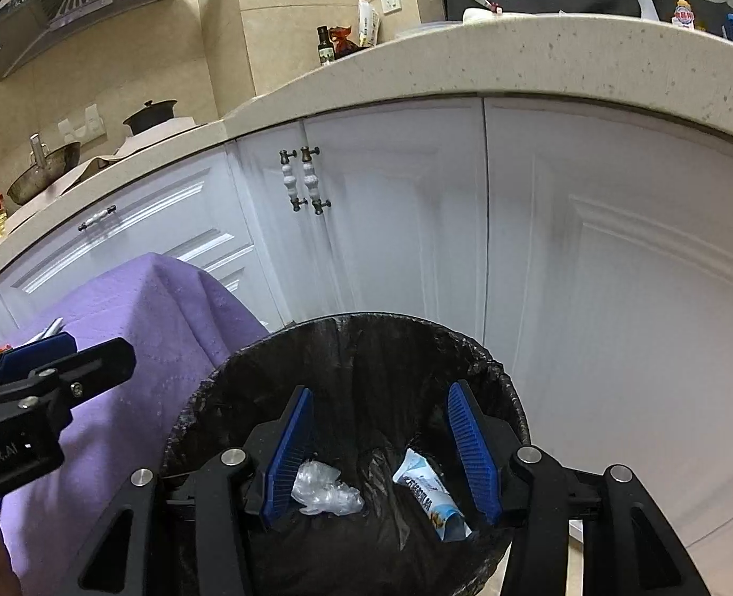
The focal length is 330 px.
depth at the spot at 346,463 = 33.2 centimeters.
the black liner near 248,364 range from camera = 30.1 centimeters.
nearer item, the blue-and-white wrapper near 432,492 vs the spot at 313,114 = The blue-and-white wrapper near 432,492.
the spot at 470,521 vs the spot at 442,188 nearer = The spot at 470,521.
